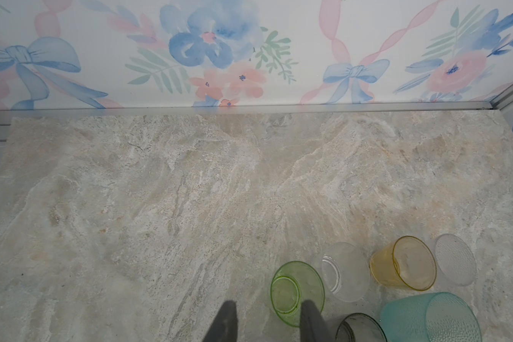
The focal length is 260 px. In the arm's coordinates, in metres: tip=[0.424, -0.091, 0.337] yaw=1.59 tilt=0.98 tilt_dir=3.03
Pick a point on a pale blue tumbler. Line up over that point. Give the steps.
Pale blue tumbler: pixel (430, 325)
Where the gripper would land: (228, 313)
Gap right in the image: about 0.243 m
Gap up in the image: about -0.014 m
Image right, in the arm's axes = (cos(yaw), sin(yaw)) = (cos(1.59), sin(1.59)) = (-0.019, 1.000)
Image up, in the arm's axes = (-sin(yaw), cos(yaw)) = (-1.000, -0.019)
Move = gap right * image right + gap up * image up = 0.243 * (-0.019, 1.000) + (-0.014) * (-1.000, -0.019) = (0.009, 0.243) m
Target = tip + move = (0.424, -0.091) + (0.009, 0.243) = (0.433, 0.152) m
Length of the move = sqrt(0.009^2 + 0.243^2) = 0.243 m
Lined up already (within 0.02 m)? 0.243 >= 0.02, so no
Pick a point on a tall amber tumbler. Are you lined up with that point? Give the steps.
Tall amber tumbler: pixel (403, 266)
Where the gripper would land: (228, 313)
Gap right in the image: about 0.246 m
Gap up in the image: about 0.055 m
Image right, in the arm's axes = (cos(yaw), sin(yaw)) = (cos(1.59), sin(1.59)) = (-0.019, 1.000)
Image up, in the arm's axes = (-sin(yaw), cos(yaw)) = (-1.000, -0.019)
Move = gap right * image right + gap up * image up = 0.246 * (-0.019, 1.000) + 0.055 * (-1.000, -0.019) = (-0.060, 0.245) m
Target = tip + move = (0.424, -0.091) + (-0.060, 0.245) = (0.364, 0.154) m
Length of the move = sqrt((-0.060)^2 + 0.245^2) = 0.252 m
Lined up (within 0.02 m)? 0.252 >= 0.02, so no
